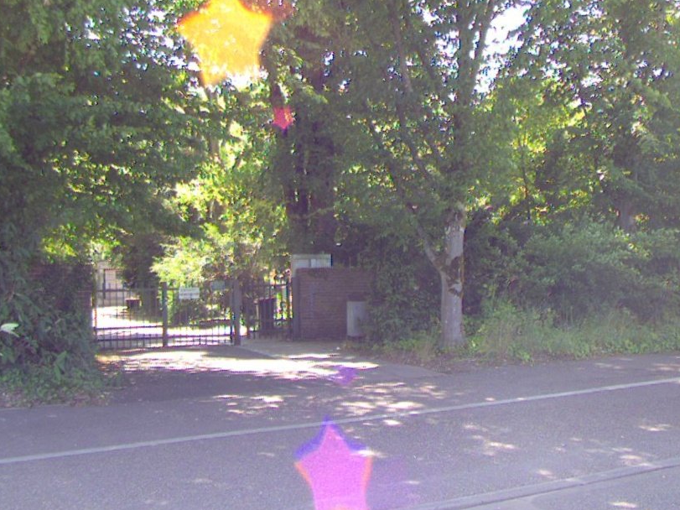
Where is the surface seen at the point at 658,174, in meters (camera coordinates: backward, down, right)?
(-14.94, -1.38, 5.68)

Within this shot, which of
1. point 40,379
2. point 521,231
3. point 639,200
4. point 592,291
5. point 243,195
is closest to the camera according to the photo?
point 40,379

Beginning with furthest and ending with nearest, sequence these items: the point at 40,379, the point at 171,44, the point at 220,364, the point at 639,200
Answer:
the point at 639,200 > the point at 220,364 > the point at 171,44 > the point at 40,379

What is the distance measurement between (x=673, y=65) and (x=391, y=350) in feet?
24.4

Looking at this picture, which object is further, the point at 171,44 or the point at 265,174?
the point at 265,174

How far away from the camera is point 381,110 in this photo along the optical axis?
14.1 m

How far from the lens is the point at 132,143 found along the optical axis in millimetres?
10244

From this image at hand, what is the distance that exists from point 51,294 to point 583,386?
291 inches

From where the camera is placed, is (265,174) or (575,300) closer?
(575,300)

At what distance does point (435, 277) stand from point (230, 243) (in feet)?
49.9

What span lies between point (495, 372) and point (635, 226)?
7.76m

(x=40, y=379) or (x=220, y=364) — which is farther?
(x=220, y=364)

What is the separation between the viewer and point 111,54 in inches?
338

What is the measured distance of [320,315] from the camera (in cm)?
1825

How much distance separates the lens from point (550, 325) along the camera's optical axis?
1309 cm

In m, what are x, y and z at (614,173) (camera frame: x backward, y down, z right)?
(-14.20, -1.34, 4.65)

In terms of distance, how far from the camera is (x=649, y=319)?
14.1 m

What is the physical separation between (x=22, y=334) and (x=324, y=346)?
5980 mm

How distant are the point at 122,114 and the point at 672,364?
7724 mm

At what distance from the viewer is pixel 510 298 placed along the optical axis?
585 inches

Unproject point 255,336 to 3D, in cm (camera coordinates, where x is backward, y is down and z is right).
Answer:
(-1745, 167, -181)

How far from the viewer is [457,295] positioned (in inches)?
588

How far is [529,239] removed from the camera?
14450mm
